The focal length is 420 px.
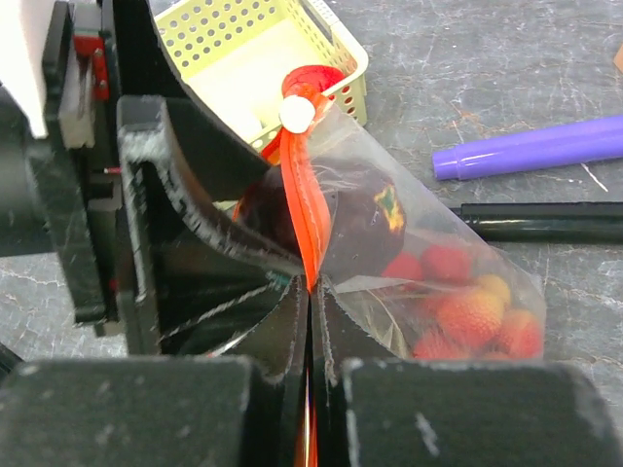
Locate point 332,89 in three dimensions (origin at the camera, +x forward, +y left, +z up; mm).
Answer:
(346, -17, 119)

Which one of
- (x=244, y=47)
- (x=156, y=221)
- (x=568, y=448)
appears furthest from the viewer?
(x=244, y=47)

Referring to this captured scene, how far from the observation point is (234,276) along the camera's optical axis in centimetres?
15.0

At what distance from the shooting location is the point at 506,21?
42.8cm

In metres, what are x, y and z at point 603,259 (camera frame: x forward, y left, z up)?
(0.326, -0.230, -0.020)

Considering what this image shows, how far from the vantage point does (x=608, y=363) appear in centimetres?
30.1

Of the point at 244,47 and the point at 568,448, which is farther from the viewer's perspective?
the point at 244,47

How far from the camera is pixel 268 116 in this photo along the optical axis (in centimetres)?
45.7

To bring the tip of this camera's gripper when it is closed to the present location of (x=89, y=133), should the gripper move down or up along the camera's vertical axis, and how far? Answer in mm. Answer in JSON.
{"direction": "up", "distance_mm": 43}

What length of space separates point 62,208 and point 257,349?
75 mm

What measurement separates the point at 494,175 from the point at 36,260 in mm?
484

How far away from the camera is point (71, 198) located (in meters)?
0.116

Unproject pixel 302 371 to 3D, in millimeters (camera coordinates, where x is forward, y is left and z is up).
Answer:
(69, 1, -23)

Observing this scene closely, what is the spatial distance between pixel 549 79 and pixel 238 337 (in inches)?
15.25

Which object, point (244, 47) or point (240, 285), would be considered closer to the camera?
point (240, 285)

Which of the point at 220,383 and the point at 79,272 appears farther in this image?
the point at 79,272

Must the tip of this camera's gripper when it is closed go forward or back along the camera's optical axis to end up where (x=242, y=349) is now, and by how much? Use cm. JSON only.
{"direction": "back", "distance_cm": 6.7}

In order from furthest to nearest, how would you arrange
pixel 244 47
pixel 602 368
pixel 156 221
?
pixel 244 47 > pixel 602 368 > pixel 156 221

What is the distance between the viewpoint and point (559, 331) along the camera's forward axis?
1.037 ft

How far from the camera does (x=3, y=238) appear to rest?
0.128m

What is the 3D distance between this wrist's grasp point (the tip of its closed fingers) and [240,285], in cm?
2.6

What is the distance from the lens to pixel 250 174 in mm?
221

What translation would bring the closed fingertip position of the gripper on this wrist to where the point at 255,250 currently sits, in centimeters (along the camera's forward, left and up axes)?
(-1.0, 1.8, 1.2)

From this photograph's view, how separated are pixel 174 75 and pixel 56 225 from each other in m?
0.084

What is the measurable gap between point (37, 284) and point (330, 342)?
480 millimetres

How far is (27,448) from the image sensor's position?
0.098ft

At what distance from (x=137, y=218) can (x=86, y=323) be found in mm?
69
